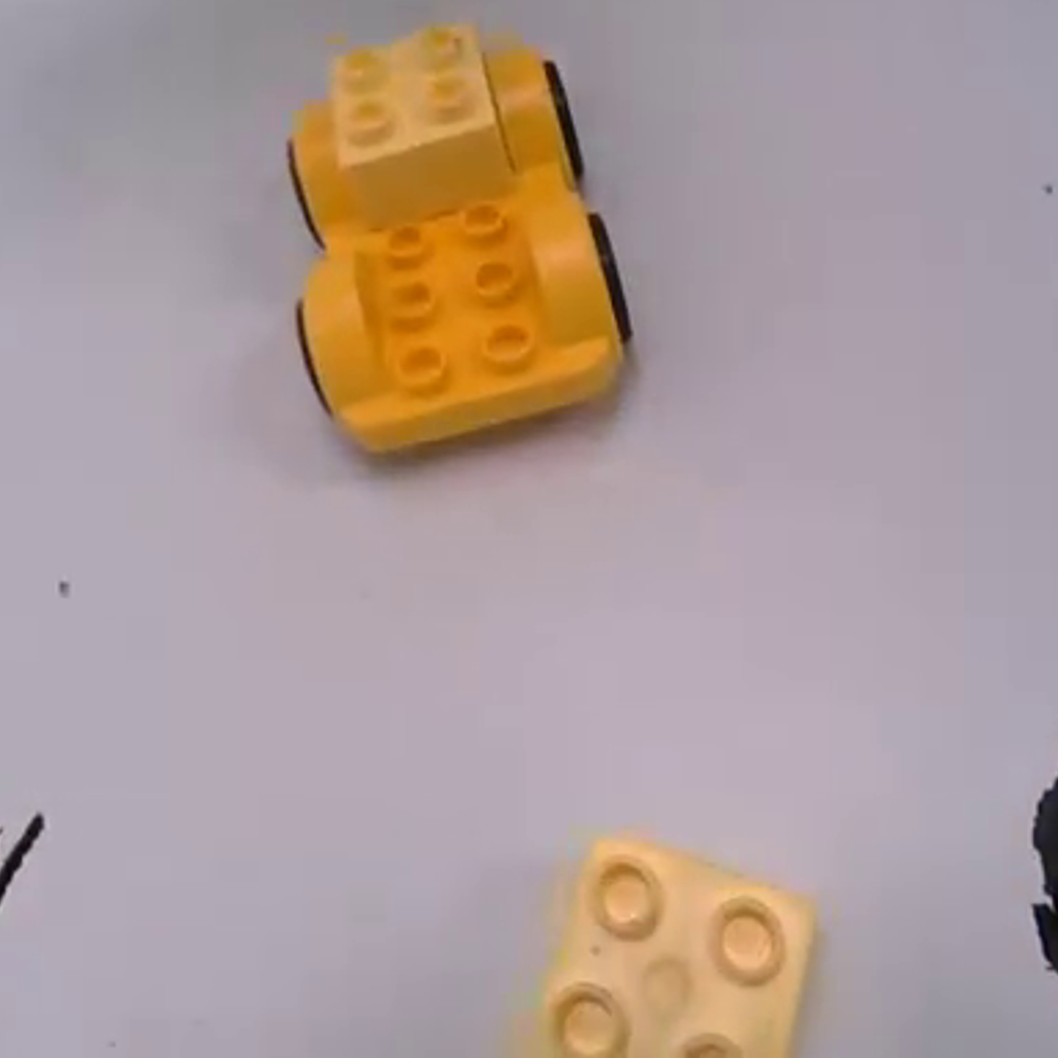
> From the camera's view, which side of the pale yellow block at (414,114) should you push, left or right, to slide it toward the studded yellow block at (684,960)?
left
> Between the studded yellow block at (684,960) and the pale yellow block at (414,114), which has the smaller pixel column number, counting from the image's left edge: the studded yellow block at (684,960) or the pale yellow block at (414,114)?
the pale yellow block
